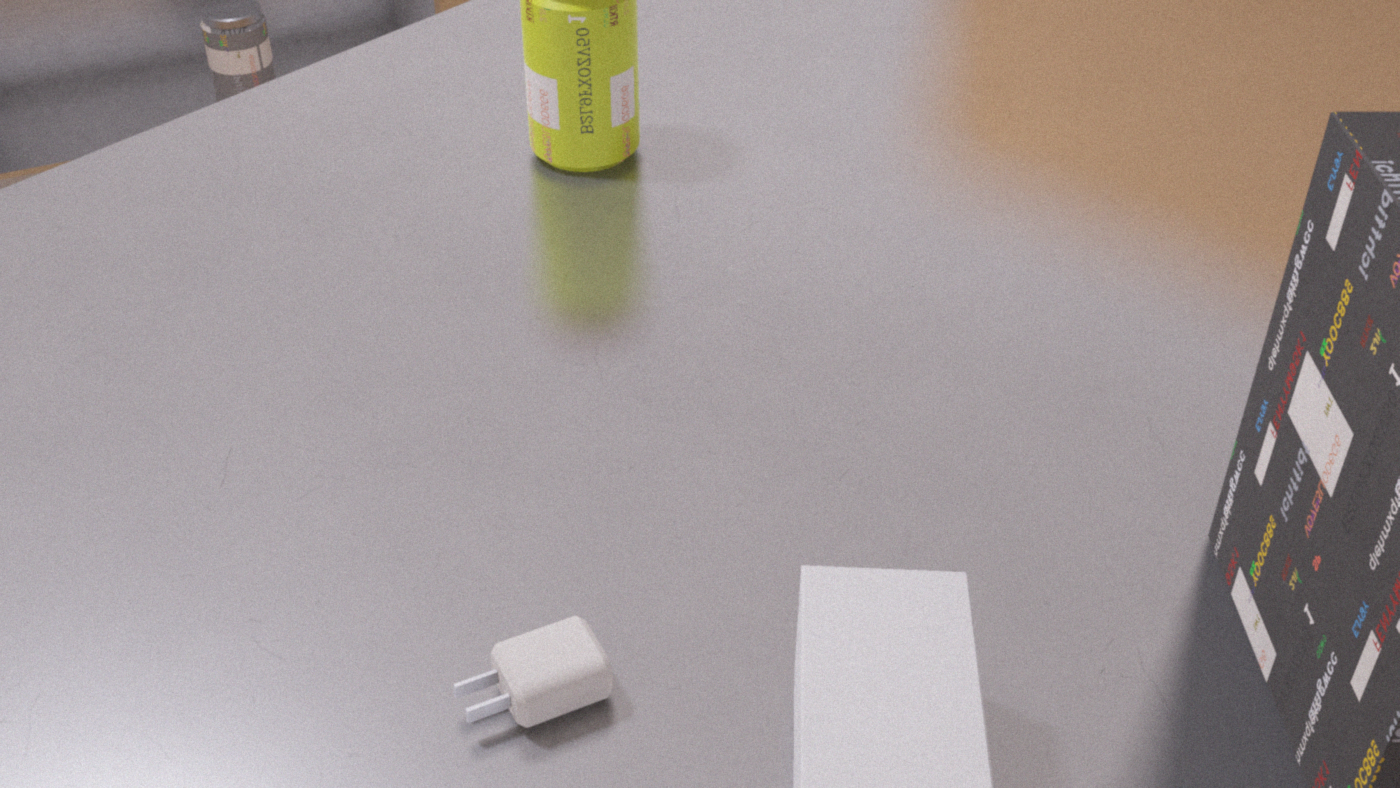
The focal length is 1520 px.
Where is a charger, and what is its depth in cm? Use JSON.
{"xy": [543, 674], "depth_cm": 54.4}
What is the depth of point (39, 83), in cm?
223.6
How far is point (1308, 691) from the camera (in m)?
0.53
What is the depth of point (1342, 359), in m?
0.50
